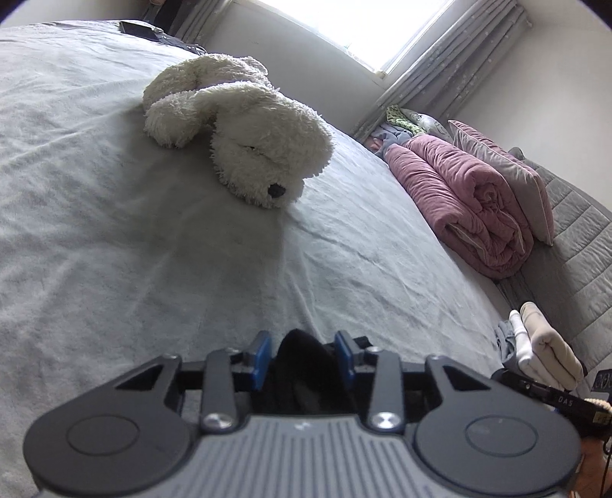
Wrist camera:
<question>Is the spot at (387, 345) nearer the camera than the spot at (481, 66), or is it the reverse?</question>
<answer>The spot at (387, 345), by the look of it.</answer>
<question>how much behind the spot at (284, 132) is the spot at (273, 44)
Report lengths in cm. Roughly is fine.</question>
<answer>It's 144 centimetres farther away.</answer>
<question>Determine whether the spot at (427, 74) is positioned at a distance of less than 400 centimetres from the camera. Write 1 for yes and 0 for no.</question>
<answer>1</answer>
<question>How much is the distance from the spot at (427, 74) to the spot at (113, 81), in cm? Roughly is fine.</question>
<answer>Around 225 centimetres, point to point.</answer>
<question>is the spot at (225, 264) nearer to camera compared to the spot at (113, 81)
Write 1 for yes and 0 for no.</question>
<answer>1</answer>
